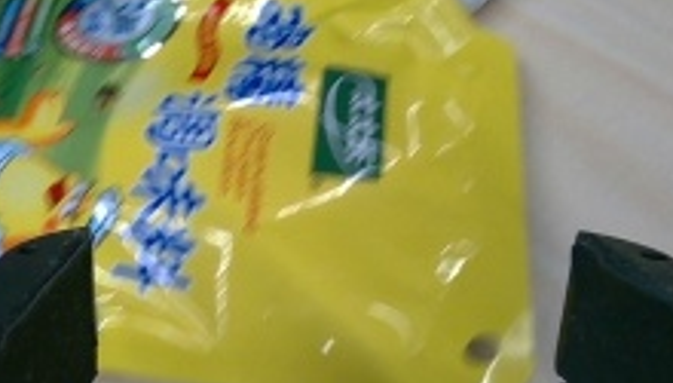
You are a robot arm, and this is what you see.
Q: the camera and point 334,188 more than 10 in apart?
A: No.
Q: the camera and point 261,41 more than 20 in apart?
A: No.
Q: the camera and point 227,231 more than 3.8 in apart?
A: Yes.
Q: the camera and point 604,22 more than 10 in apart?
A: No.
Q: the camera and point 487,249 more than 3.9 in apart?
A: Yes.
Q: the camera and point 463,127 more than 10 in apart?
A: No.
